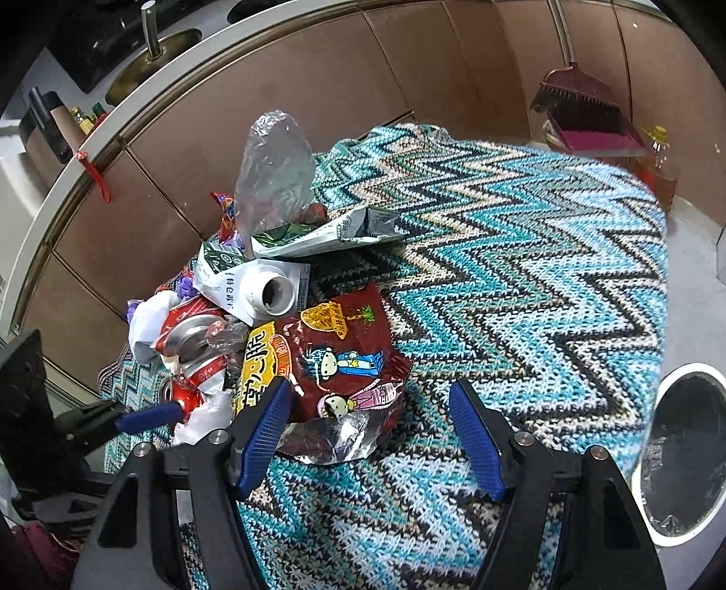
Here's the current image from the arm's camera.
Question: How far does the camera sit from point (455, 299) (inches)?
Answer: approximately 6.2 in

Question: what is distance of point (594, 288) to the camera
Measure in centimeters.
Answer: approximately 12.0 cm

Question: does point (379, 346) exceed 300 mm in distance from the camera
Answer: nope

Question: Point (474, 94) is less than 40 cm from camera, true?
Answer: nope

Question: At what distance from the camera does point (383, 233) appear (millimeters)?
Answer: approximately 185 mm

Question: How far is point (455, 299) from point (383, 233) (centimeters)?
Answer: approximately 6.7 cm

